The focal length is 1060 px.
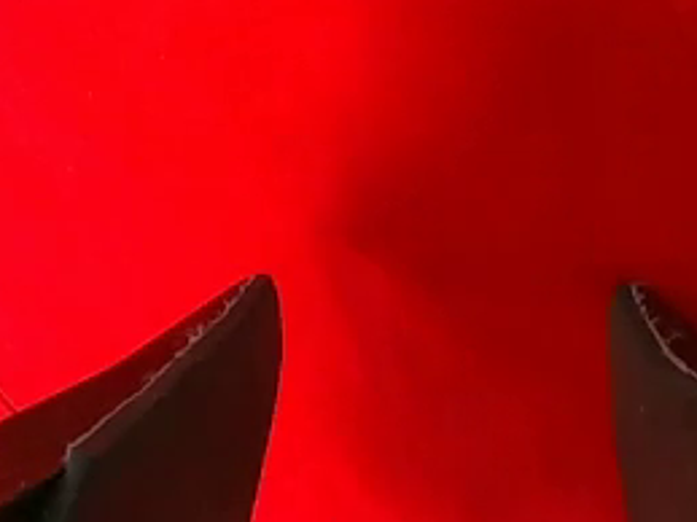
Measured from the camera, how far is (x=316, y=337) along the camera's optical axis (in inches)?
7.21

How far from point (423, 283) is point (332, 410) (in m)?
0.039

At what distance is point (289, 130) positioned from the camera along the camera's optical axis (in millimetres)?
160

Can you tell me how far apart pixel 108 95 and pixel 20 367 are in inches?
3.23

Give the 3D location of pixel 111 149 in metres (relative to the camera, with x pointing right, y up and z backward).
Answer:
(-0.040, 0.019, -0.184)

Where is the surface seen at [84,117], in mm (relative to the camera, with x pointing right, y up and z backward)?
(-44, 25, -184)

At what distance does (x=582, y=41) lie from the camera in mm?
127

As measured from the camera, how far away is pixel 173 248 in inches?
7.49

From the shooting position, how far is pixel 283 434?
0.202 metres

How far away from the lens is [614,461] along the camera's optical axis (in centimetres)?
16.1

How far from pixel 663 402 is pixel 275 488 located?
0.118 metres

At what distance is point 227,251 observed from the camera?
183 millimetres

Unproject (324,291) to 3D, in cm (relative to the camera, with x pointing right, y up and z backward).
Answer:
(-0.4, -0.5, -17.6)

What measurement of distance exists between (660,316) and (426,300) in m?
0.046

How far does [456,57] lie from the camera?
0.138m

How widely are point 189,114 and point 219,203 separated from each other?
1.6 cm

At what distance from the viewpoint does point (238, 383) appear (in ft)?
0.421
